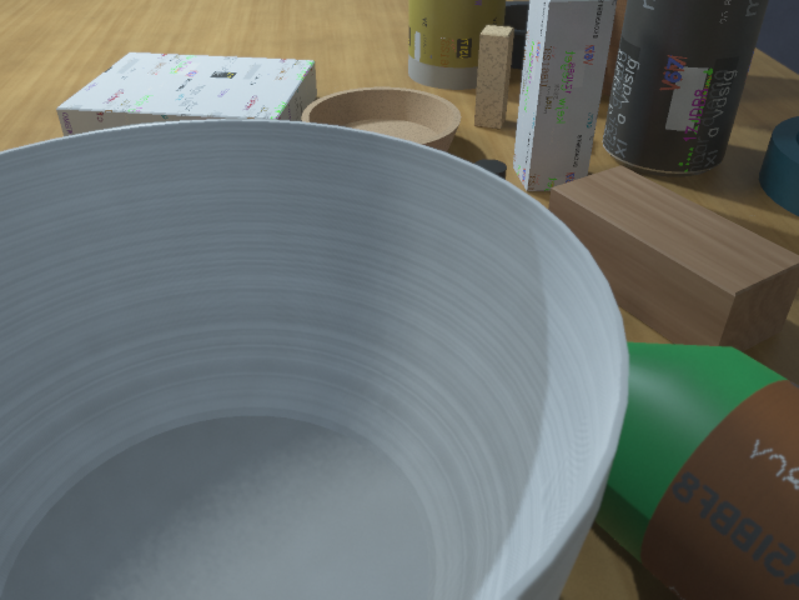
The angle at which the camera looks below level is 36 degrees.
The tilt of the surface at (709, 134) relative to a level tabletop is 90 degrees.
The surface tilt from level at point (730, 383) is 3 degrees.
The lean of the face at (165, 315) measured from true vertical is 26 degrees.
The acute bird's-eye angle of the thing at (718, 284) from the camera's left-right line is 58 degrees.
